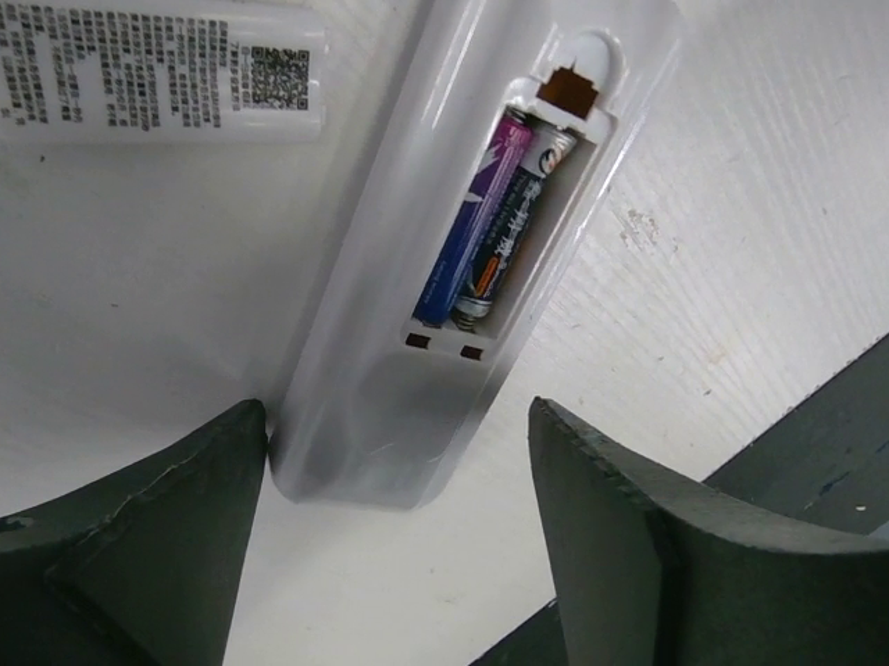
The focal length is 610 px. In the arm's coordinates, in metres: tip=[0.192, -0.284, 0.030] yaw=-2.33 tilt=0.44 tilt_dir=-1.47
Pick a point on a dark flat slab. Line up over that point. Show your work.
Dark flat slab: pixel (879, 403)
Going straight down, the gripper lands at: (400, 414)
Gap right in the image ≈ 0.195 m
Gap up in the image ≈ -0.048 m
Image right, in the arm's axes = (cos(yaw), sin(yaw)) = (cos(-2.33), sin(-2.33)) = (-0.688, -0.725)
Image up, in the arm's axes = (-sin(yaw), cos(yaw)) = (0.725, -0.688)
Move = gap right × image right + gap up × image up = 0.195 × (-0.688, -0.725) + (-0.048) × (0.725, -0.688) = (-0.169, -0.108) m
Target = tip + move = (0.192, -0.284) + (-0.169, -0.108) = (0.023, -0.392) m
Distance to move = √((-0.169)² + (-0.108)²) = 0.201 m
Lined up to begin with (within 0.02 m)? 0.201 ≥ 0.02, so no
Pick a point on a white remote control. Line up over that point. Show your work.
White remote control: pixel (422, 376)
Going straight down, the gripper lands at: (400, 414)
Gap right in the image ≈ 0.003 m
Gap up in the image ≈ 0.018 m
Image right, in the arm's axes = (cos(yaw), sin(yaw)) = (cos(-2.33), sin(-2.33)) = (-0.688, -0.725)
Image up, in the arm's axes = (-sin(yaw), cos(yaw)) = (0.725, -0.688)
Move = gap right × image right + gap up × image up = 0.003 × (-0.688, -0.725) + 0.018 × (0.725, -0.688) = (0.011, -0.015) m
Target = tip + move = (0.192, -0.284) + (0.011, -0.015) = (0.203, -0.299) m
Distance to move = √(0.011² + (-0.015)²) = 0.019 m
Lined up to begin with (within 0.02 m)? 0.019 < 0.02, so yes
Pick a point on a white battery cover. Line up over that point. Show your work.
White battery cover: pixel (143, 71)
Going straight down, the gripper lands at: (400, 414)
Gap right in the image ≈ -0.043 m
Gap up in the image ≈ 0.079 m
Image right, in the arm's axes = (cos(yaw), sin(yaw)) = (cos(-2.33), sin(-2.33)) = (-0.688, -0.725)
Image up, in the arm's axes = (-sin(yaw), cos(yaw)) = (0.725, -0.688)
Move = gap right × image right + gap up × image up = -0.043 × (-0.688, -0.725) + 0.079 × (0.725, -0.688) = (0.087, -0.023) m
Target = tip + move = (0.192, -0.284) + (0.087, -0.023) = (0.279, -0.307) m
Distance to move = √(0.087² + (-0.023)²) = 0.090 m
Lined up to begin with (within 0.02 m)? 0.090 ≥ 0.02, so no
